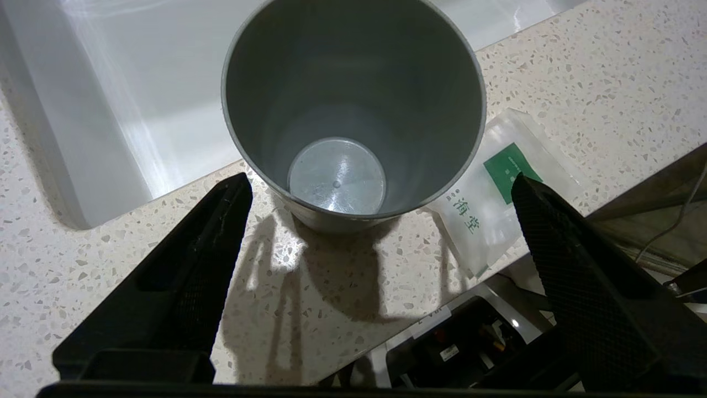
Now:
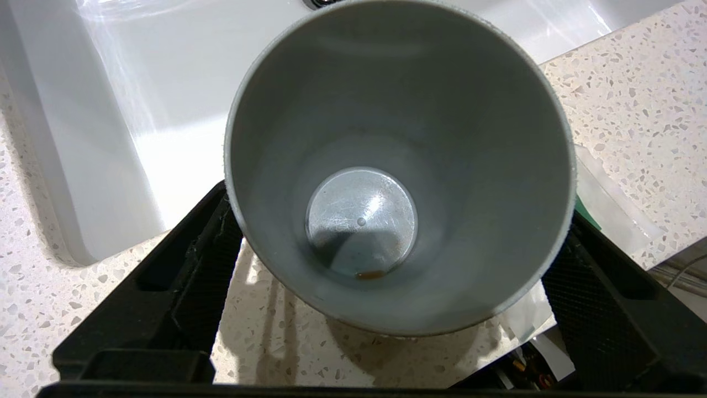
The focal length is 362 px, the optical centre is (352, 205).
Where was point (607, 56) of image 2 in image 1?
[547, 37]
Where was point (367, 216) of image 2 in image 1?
[341, 180]
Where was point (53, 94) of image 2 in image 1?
[45, 81]
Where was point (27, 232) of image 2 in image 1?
[34, 199]
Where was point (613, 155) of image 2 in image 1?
[553, 121]
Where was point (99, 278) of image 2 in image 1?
[102, 238]
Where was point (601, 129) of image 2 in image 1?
[543, 99]
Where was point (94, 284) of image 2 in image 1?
[97, 243]
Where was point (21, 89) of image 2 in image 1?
[16, 75]
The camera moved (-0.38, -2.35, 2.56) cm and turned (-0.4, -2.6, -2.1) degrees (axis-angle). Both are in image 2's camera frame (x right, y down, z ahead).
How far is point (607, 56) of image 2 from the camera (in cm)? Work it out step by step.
Match in image 1: (547, 37)
Lens distortion: small
Corrected for the turn = (547, 37) rotated by (0.4, 2.6, 2.1) degrees = (576, 37)
Parallax in x = 576 - 607 = -31 px
Pixels from centre = 576 - 352 = 224 px
Depth = (focal length × move right - pixels from centre × move ahead) / parallax = (362 × (-0.38) - 224 × 2.56) / (-31) = (-137.56 - 573.44) / (-31) = -711 / (-31) = 22.9 cm
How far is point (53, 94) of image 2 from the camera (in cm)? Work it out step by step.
Match in image 1: (45, 81)
Lens distortion: small
Corrected for the turn = (45, 81) rotated by (0.4, 2.6, 2.1) degrees = (76, 72)
Parallax in x = 76 - 53 = 23 px
Pixels from centre = 76 - 352 = -276 px
Depth = (focal length × move right - pixels from centre × move ahead) / parallax = (362 × (-0.38) - (-276) × 2.56) / 23 = (-137.56 - (-706.56)) / 23 = 569 / 23 = 24.7 cm
